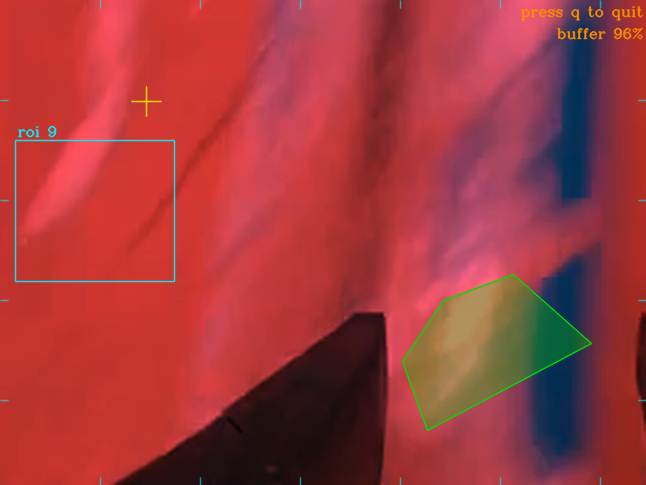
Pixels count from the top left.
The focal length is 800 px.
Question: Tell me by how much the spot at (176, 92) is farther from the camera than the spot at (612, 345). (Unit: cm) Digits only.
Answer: 6.0

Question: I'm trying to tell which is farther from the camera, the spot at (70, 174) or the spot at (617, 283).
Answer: spot at (70, 174)

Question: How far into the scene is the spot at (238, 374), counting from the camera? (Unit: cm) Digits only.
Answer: 30.2

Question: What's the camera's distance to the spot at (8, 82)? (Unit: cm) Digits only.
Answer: 35.8

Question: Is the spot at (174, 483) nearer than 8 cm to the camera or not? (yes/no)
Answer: Yes.

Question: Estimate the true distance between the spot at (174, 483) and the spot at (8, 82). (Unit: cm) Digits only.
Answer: 32.9

